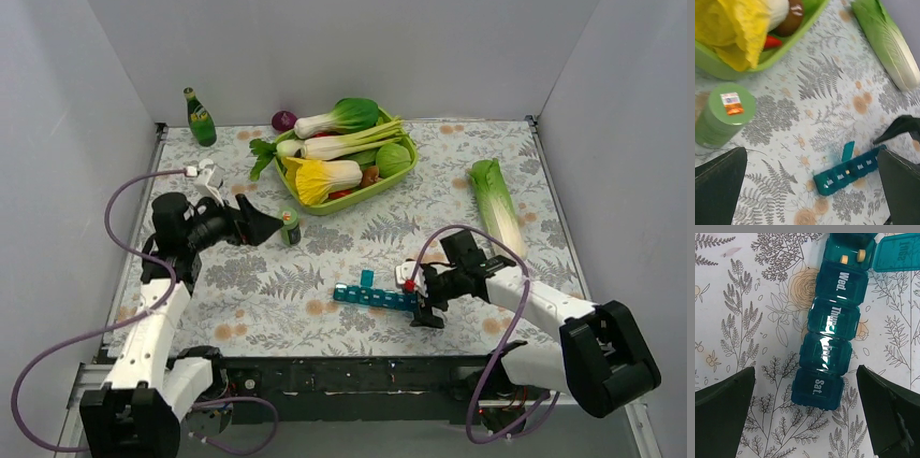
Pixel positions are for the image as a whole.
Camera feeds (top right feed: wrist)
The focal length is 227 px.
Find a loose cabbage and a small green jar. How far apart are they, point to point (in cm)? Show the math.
Loose cabbage: pixel (885, 40), depth ≈ 59.8 cm
Small green jar: pixel (724, 115), depth ≈ 22.9 cm
Offset in the image plane ≈ 35.4 cm
Depth offset = 59.8 - 22.9 = 36.9 cm
Straight-line distance = √(offset in the image plane² + depth offset²) = √(35.4² + 36.9²) = 51.1 cm
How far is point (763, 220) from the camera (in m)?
0.32
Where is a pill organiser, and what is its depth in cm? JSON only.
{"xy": [848, 171], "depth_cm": 41.4}
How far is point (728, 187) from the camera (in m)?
0.12
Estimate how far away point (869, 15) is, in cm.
59.6
